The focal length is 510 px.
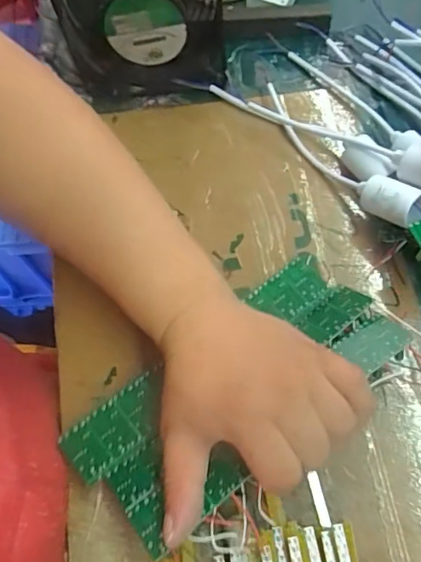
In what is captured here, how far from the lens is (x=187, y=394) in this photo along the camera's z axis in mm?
274

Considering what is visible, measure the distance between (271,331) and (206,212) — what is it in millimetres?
145

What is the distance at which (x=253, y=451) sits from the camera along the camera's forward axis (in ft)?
0.843

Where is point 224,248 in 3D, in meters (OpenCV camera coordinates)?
(0.016, -0.021, 0.396)

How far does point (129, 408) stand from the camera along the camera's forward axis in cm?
33.3

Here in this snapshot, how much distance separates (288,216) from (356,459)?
194mm

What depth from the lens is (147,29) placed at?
1.385ft

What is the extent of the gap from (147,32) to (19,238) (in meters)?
0.439

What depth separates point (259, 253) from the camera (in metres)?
0.391

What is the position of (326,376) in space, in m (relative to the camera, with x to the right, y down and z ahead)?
(0.069, 0.057, 0.279)

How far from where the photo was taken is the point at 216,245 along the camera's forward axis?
0.398 metres

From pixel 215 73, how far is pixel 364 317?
0.851ft

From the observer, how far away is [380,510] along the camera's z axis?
0.971 feet

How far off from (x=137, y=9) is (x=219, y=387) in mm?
294

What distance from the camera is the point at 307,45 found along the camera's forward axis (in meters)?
0.486

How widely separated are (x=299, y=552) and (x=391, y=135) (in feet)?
1.082

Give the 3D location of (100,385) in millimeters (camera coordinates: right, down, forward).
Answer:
(-71, 76, 359)

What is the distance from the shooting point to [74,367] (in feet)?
1.200
